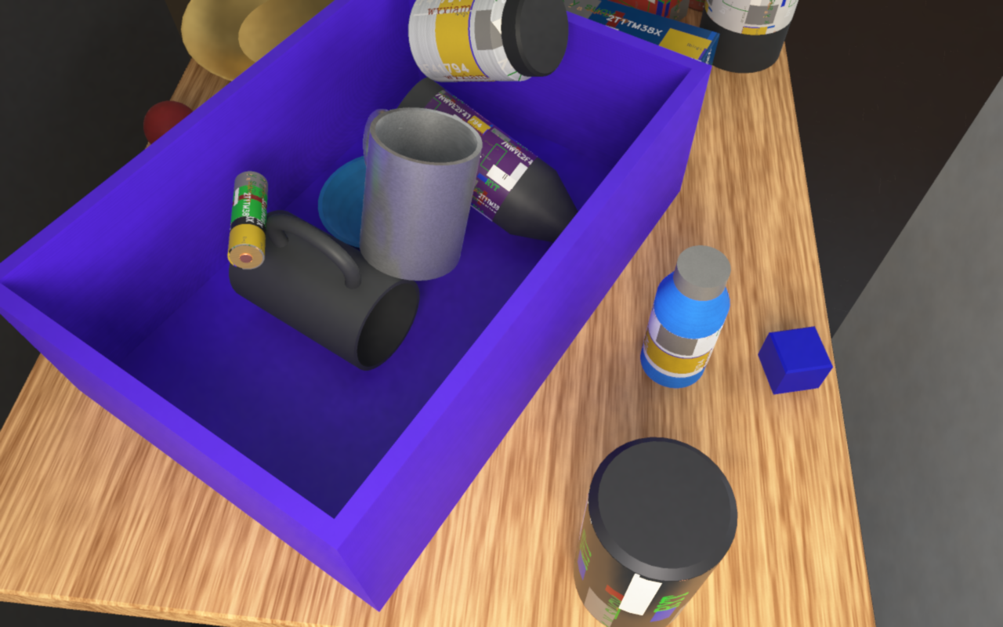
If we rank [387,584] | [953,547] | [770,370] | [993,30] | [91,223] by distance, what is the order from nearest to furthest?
[387,584] < [91,223] < [770,370] < [953,547] < [993,30]

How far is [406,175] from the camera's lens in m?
0.431

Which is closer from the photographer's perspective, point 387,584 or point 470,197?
point 387,584

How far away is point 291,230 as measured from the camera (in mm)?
451

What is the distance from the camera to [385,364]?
1.687 ft

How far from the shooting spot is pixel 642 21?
0.645 meters

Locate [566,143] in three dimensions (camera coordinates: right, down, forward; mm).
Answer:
(54, -139, 620)

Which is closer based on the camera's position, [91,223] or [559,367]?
[91,223]

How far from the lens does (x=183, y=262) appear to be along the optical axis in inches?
20.74

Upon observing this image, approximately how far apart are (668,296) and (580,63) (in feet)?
0.676

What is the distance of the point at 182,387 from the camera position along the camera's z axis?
1.666 feet

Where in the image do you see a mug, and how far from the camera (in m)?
(417, 192), 0.437 m

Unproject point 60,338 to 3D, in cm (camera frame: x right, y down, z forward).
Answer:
(-22.8, 1.3, 39.2)

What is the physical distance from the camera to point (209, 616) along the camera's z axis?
1.414 feet

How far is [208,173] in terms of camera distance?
1.666 feet

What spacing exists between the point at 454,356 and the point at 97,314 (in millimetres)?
229

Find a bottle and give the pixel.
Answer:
(686, 317)

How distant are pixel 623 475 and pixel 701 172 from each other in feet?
1.126

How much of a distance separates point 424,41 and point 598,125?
0.497 feet
